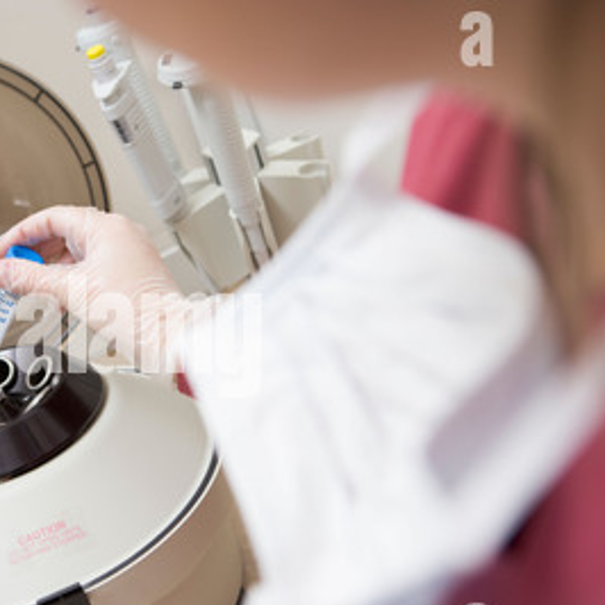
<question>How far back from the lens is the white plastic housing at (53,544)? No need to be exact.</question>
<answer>Around 35 inches.</answer>
